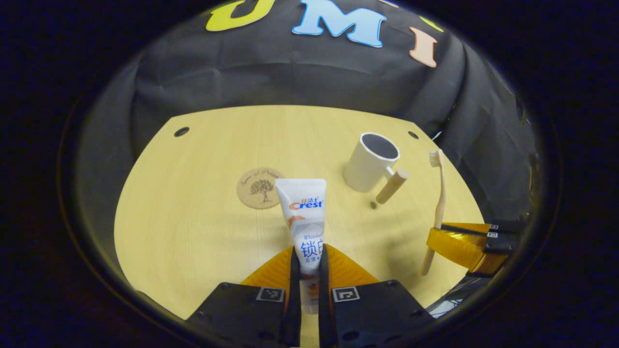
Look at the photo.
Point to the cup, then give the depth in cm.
(370, 162), 23.5 centimetres
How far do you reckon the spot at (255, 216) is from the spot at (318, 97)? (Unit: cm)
51.5 centimetres
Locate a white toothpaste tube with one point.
(302, 212)
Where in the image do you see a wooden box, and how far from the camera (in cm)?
Not in frame
